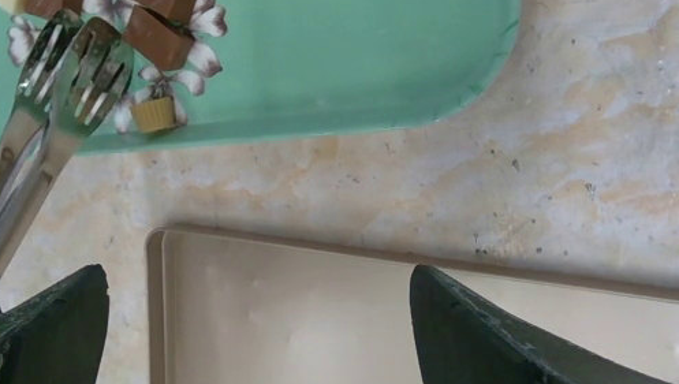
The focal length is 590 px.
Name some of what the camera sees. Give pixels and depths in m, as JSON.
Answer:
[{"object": "green tray", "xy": [377, 0], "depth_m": 0.268}]

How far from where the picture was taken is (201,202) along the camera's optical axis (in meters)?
0.33

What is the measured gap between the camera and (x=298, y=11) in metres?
0.28

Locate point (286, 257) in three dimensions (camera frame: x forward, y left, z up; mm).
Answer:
(309, 29, -34)

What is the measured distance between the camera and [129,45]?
1.049ft

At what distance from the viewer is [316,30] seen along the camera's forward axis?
0.926ft

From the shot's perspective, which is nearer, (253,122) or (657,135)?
(657,135)

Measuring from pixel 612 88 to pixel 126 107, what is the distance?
0.820 feet

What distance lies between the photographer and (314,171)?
0.30 meters

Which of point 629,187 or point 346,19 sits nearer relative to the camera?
point 629,187

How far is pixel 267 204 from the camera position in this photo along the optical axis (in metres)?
0.31

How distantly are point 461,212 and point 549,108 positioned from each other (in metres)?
0.06

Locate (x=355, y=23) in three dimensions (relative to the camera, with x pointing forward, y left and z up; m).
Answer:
(0.274, -0.007, 0.077)

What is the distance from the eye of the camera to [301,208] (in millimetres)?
302

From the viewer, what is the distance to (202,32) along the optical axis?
1.010 ft

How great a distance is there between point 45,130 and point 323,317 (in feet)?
0.56

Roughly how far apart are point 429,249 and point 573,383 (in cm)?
19.7

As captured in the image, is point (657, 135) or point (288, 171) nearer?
point (657, 135)
